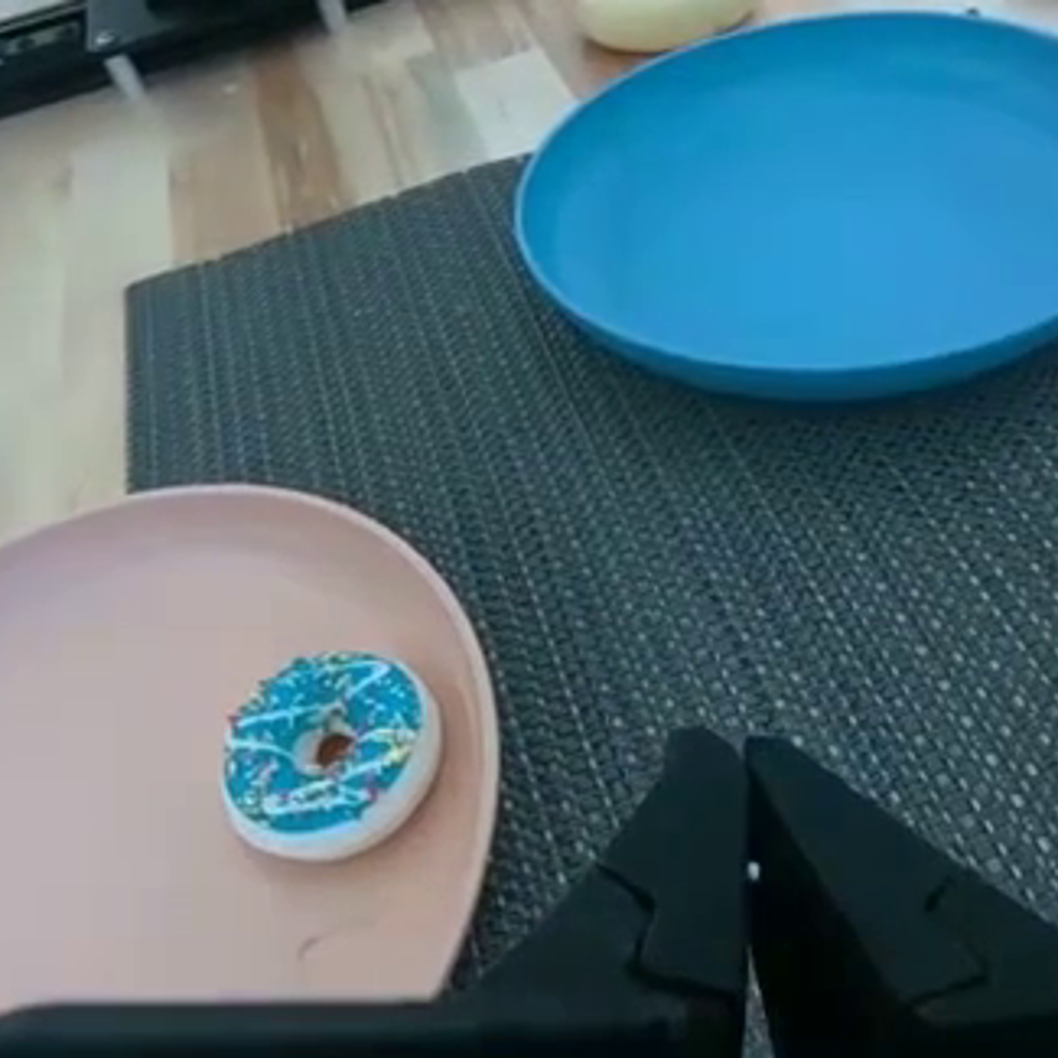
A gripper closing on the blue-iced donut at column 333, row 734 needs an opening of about 47 millimetres.
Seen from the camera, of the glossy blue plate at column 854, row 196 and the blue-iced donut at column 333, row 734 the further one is the glossy blue plate.
